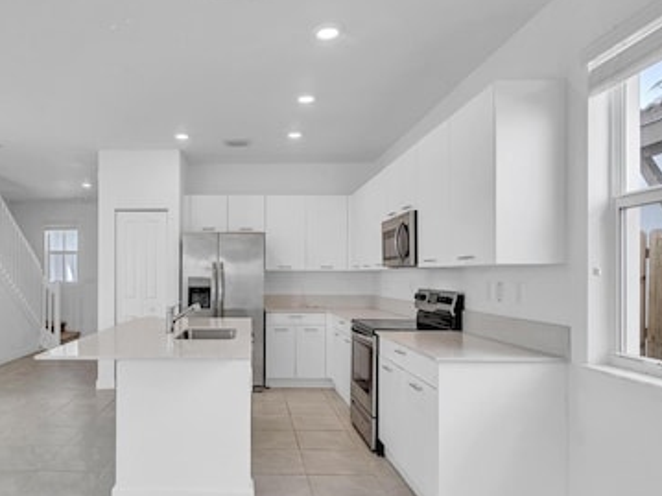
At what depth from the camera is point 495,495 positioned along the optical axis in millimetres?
2678

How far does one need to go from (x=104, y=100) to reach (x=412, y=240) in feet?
8.81

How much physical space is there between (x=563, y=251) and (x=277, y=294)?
4074 millimetres

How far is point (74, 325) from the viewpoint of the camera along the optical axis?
9.01 m

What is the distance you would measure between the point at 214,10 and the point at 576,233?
2145 mm

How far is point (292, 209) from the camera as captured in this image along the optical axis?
615 cm

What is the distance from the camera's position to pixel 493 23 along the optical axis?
3.16 m

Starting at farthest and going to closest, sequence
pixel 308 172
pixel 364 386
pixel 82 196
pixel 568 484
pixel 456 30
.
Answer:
pixel 82 196 → pixel 308 172 → pixel 364 386 → pixel 456 30 → pixel 568 484

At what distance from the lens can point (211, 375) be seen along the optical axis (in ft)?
9.28

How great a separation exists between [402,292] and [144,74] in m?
3.32

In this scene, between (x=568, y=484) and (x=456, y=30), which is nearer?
(x=568, y=484)

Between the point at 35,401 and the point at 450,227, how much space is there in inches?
174

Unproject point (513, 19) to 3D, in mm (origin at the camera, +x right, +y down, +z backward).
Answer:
(952, -1243, -3129)

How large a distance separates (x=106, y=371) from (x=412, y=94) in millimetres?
4264

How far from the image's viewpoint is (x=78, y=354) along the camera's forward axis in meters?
2.37

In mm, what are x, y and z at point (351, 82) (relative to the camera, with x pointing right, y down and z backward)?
(107, -1208, -3919)

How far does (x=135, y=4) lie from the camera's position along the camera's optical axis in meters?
2.60

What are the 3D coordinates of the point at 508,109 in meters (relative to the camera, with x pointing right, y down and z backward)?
(0.84, -0.68, -2.82)

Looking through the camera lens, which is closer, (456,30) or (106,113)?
(456,30)

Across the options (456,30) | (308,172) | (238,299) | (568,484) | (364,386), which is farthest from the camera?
(308,172)

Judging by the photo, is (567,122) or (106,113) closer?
(567,122)

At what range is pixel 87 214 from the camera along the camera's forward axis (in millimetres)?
9162

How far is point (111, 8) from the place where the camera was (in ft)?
8.57
